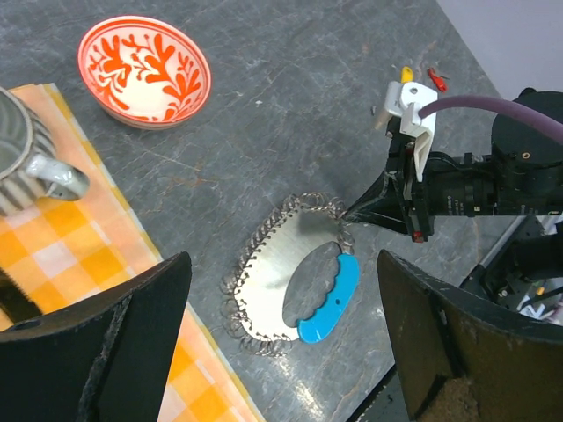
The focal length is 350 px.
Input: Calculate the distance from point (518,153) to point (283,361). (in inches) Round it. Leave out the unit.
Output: 11
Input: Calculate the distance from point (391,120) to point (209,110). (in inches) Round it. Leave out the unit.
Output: 8
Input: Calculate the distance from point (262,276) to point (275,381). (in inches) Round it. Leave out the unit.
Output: 4
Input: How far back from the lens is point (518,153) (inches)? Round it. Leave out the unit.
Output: 9
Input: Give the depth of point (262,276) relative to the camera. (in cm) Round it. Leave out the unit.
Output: 36
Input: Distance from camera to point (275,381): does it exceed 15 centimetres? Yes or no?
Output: Yes
